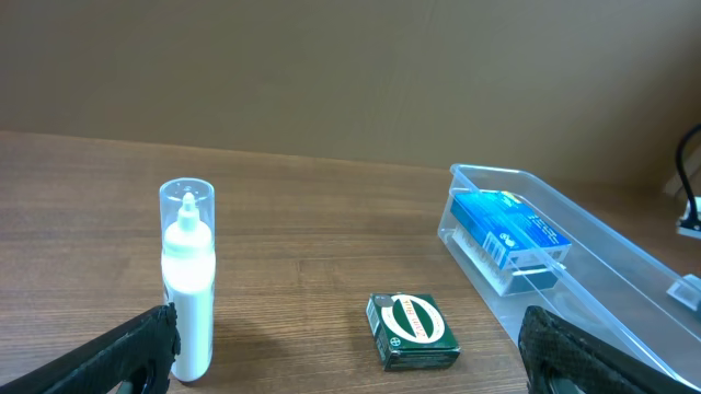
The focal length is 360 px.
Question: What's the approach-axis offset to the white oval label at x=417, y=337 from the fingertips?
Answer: 13.9 cm

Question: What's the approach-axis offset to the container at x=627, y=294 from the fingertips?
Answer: 20.8 cm

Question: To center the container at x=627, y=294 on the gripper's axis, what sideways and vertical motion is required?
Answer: Right 28.1 cm; down 17.4 cm

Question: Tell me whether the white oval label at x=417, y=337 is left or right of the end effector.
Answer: Right

